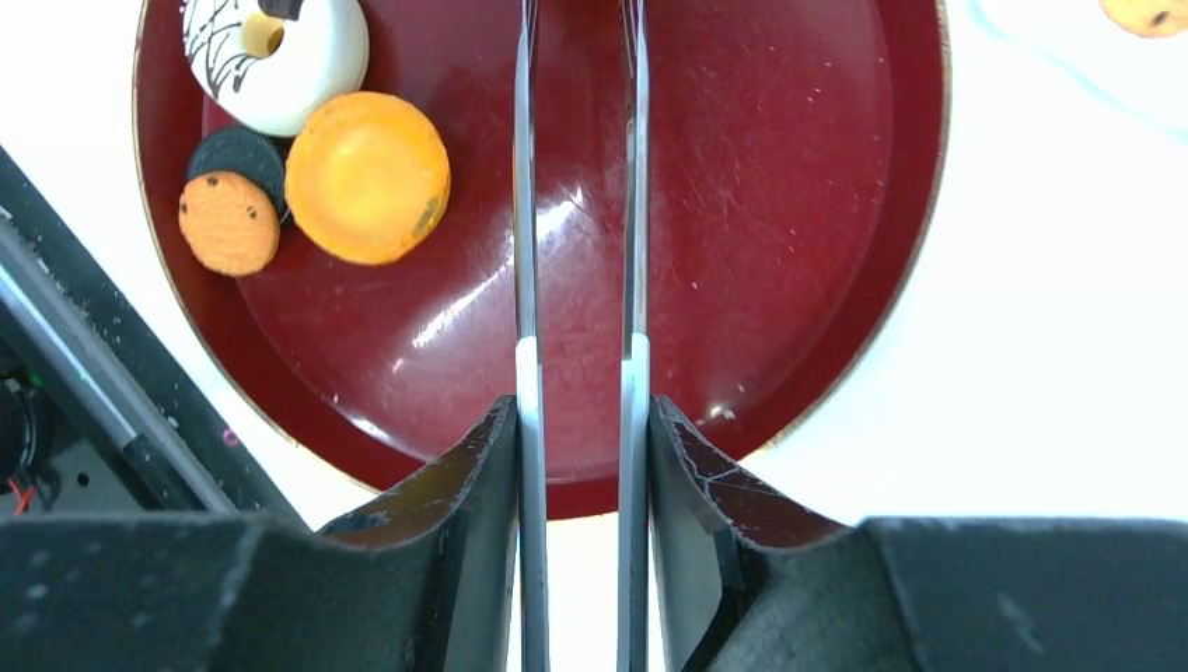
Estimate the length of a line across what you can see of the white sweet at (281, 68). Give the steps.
Physical size: about 6.2 cm
Edges: (191, 68), (366, 68)
Apparent size = 366 - 191 = 175 px
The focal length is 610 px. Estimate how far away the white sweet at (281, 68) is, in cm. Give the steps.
Depth = focal length * physical size / apparent size = 610 * 6.2 / 175 = 21.6 cm
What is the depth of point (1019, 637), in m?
0.031
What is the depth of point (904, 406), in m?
0.235
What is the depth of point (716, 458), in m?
0.101
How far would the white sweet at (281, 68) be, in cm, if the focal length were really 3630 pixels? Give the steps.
Depth = focal length * physical size / apparent size = 3630 * 6.2 / 175 = 128.6 cm
